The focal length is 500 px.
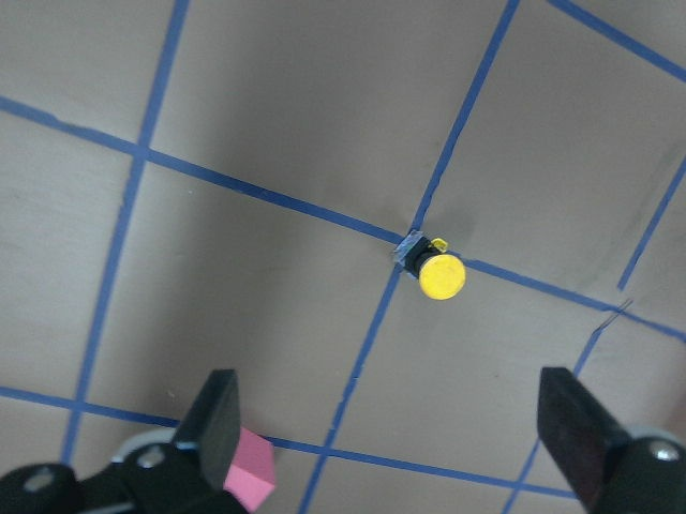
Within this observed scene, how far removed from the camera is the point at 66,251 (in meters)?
0.410

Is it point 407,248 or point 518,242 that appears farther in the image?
point 518,242

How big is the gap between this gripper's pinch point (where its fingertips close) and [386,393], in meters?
0.371

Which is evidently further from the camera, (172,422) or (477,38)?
(172,422)

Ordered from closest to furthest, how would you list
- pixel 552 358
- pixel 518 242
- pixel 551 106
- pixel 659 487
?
pixel 659 487
pixel 551 106
pixel 518 242
pixel 552 358

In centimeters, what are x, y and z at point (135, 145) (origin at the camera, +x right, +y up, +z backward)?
(-17.0, 8.7, -39.4)

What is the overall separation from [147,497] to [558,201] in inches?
18.53

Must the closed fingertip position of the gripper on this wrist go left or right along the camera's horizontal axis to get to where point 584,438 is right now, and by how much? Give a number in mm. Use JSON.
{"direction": "right", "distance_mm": 42}

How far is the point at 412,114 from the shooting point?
42.8 cm

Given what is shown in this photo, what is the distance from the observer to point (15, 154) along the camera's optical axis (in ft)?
1.247

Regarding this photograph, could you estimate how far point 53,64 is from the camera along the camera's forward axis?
365mm

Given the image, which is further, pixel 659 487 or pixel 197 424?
pixel 197 424

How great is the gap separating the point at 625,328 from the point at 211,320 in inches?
17.24

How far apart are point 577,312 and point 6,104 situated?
21.51 inches

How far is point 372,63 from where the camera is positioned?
0.408 m

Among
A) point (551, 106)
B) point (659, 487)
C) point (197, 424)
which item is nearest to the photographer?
point (659, 487)

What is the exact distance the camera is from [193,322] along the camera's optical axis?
451 mm

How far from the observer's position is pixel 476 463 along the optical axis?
56.8cm

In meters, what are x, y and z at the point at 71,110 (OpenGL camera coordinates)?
(-0.212, 0.109, -0.378)

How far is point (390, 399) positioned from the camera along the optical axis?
0.519 metres

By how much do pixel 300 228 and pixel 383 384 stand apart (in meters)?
0.187

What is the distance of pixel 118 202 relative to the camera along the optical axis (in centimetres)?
40.6

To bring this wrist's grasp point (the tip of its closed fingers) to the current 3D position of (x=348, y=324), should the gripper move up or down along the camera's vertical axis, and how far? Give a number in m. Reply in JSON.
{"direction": "down", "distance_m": 0.028}

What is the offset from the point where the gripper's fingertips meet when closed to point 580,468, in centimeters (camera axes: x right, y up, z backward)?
(4.2, -1.2, 4.2)

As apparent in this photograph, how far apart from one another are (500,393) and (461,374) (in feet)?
0.182

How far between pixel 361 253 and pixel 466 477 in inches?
12.00

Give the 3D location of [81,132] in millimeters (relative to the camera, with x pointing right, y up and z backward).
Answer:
(-207, 95, -384)
